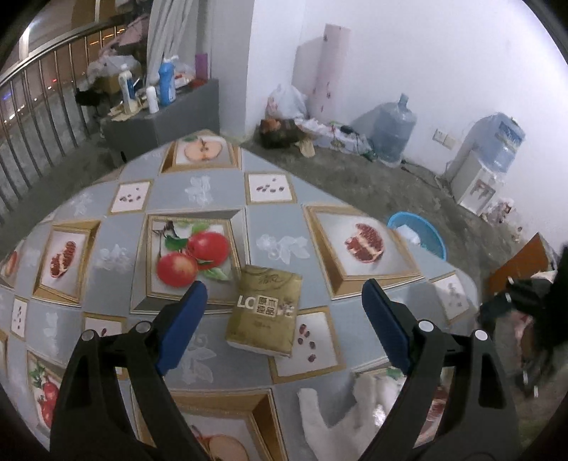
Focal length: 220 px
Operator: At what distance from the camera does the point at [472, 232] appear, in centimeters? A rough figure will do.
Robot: Roughly 102 cm from the viewpoint.
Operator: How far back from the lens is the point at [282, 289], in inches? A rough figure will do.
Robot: It's about 7 in away.
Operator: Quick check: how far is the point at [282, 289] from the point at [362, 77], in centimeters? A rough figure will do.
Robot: 151 cm or so.
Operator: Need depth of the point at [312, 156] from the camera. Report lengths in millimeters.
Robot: The point at [312, 156] sits about 1230 mm away.
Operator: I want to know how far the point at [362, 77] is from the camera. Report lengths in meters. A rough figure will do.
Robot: Its depth is about 1.15 m.
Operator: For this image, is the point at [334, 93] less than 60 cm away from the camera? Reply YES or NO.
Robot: NO
